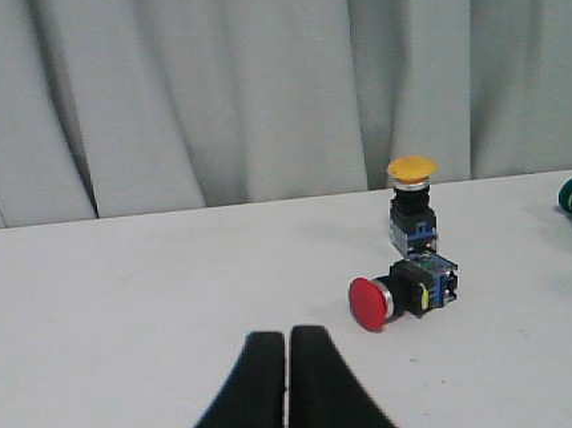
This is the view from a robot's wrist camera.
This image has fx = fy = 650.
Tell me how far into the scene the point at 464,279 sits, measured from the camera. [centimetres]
50.6 cm
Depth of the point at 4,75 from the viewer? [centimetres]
61.0 cm
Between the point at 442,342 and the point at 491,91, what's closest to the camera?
the point at 442,342
